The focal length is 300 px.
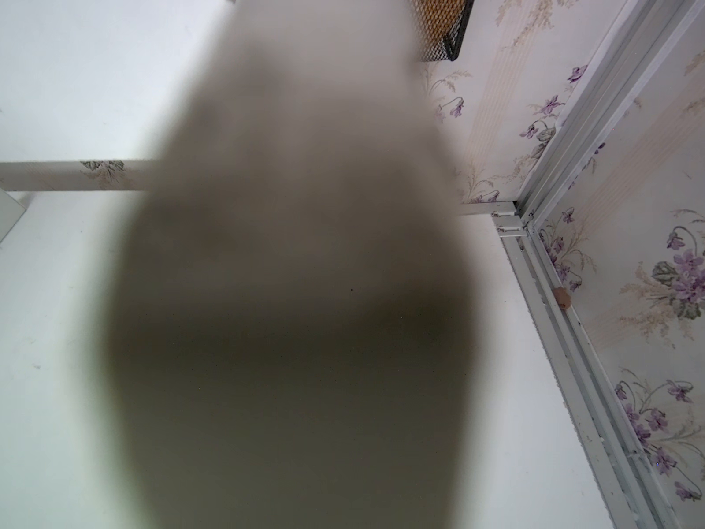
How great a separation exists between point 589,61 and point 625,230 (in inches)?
7.76

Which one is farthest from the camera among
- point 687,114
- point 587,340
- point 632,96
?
point 587,340

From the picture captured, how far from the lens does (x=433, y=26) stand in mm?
248

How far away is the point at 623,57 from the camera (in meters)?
0.35

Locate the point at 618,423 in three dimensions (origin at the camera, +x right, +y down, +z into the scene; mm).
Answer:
(331, 185, 389)

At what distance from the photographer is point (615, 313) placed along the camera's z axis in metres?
0.41

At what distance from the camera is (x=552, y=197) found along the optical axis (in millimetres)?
489

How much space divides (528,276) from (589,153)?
0.572 feet

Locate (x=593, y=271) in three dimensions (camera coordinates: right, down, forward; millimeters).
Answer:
(340, 9, 439)

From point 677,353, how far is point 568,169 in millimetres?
249

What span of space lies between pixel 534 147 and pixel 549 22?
16.2 cm

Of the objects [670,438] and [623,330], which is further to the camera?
[623,330]

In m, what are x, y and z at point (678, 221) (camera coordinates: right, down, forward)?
(0.348, -0.043, 0.336)

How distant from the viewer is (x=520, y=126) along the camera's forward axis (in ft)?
1.41

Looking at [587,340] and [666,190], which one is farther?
[587,340]

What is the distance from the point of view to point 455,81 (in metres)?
0.38

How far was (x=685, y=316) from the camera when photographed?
33.6cm

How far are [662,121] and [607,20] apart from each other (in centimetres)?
11.8

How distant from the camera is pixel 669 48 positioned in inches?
12.81

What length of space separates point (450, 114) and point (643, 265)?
0.949 feet

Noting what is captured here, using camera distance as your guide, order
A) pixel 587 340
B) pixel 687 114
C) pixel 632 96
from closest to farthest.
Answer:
1. pixel 687 114
2. pixel 632 96
3. pixel 587 340

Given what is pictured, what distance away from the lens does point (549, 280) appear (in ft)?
1.58

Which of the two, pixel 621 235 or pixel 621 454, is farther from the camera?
pixel 621 235
